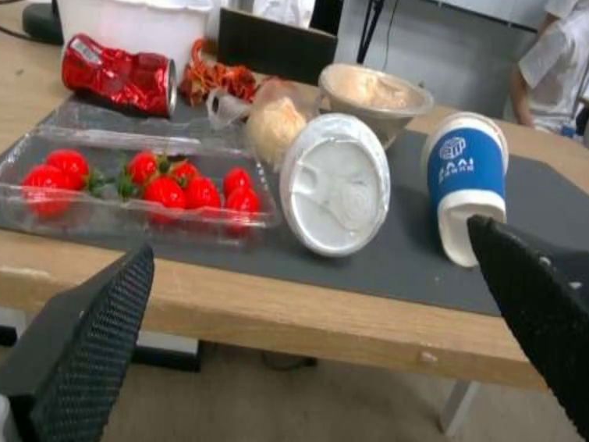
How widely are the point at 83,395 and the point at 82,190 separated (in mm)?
238

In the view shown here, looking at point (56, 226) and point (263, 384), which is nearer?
point (56, 226)

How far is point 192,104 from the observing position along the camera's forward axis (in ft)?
1.63

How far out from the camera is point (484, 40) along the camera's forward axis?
290.6 cm

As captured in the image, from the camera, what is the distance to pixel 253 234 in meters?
0.29

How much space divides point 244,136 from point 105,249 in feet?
0.59

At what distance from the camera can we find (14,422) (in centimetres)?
6.4

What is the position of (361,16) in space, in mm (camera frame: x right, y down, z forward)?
(479, -1076, 2649)

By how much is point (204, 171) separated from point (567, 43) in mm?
1971

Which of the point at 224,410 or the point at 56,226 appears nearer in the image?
the point at 56,226

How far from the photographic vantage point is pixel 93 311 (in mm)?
83

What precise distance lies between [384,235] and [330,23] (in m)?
2.47

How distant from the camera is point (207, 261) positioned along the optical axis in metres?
0.27

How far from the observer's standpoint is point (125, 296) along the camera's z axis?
9.8 centimetres

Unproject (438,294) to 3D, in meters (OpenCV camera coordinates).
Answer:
(0.115, 0.044, 0.307)

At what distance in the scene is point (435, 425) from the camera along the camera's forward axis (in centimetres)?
120.8

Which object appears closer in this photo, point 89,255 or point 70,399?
point 70,399

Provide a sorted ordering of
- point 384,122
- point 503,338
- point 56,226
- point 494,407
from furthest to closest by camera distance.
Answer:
point 494,407, point 384,122, point 503,338, point 56,226

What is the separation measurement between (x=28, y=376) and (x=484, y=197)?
0.34 metres

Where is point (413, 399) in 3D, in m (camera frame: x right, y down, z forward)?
(0.392, 0.439, 1.266)

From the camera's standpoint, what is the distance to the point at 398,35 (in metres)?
2.85

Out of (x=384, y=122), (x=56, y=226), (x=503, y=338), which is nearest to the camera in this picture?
(x=56, y=226)

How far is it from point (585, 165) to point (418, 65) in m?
2.44
